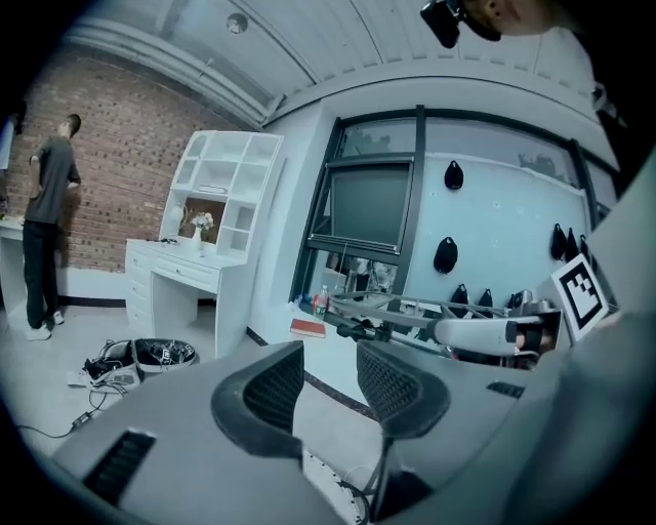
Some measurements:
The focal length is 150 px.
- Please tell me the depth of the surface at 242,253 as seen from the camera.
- roughly 51.6 inches
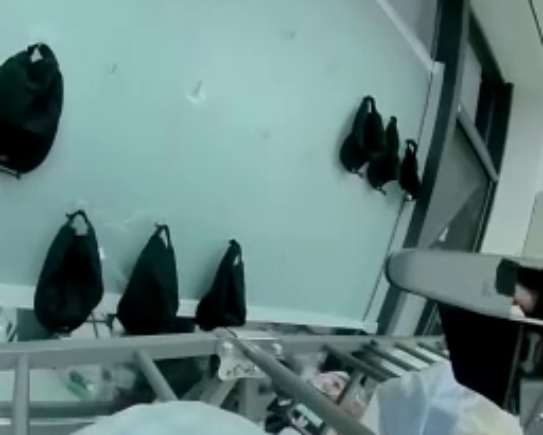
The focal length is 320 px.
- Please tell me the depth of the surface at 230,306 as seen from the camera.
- roughly 31.8 inches
